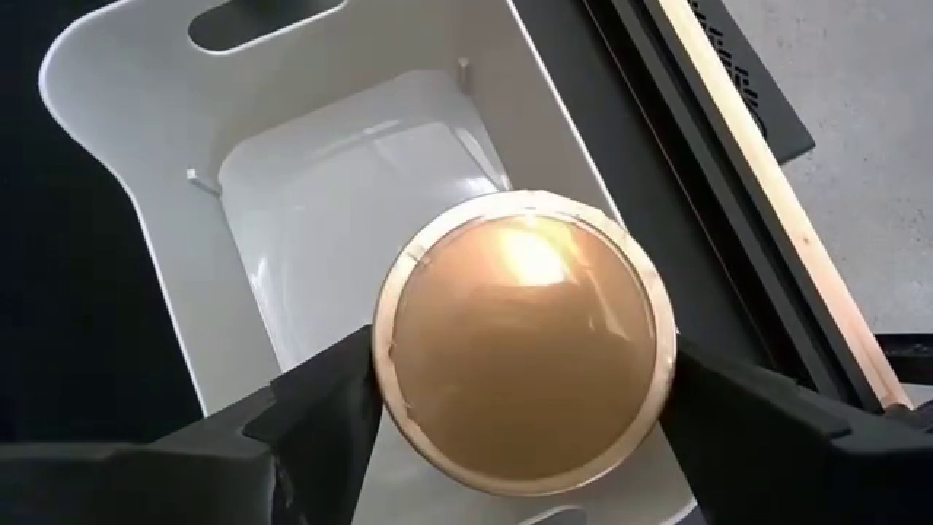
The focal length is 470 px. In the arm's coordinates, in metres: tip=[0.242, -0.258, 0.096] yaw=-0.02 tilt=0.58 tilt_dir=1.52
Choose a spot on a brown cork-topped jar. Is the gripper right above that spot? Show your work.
Brown cork-topped jar: at (526, 343)
Where the gripper would land: (517, 343)
Offset right in the image: about -0.001 m
Offset up in the image: about -0.001 m
Image right, in the arm's axes = (cos(yaw), sin(yaw)) = (cos(-0.02), sin(-0.02)) = (1.000, -0.020)
Image up, in the arm's axes = (-sin(yaw), cos(yaw)) = (0.020, 1.000)
Move = offset right * image right + offset up * image up = -0.001 * (1.000, -0.020) + (-0.001) * (0.020, 1.000) = (-0.001, -0.001) m
Goal = tip + move = (0.242, -0.258) + (-0.001, -0.001) = (0.241, -0.259) m
Distance to move = sqrt((-0.001)^2 + (-0.001)^2) = 0.001 m
Lined up (within 0.02 m)? 0.001 < 0.02, so yes
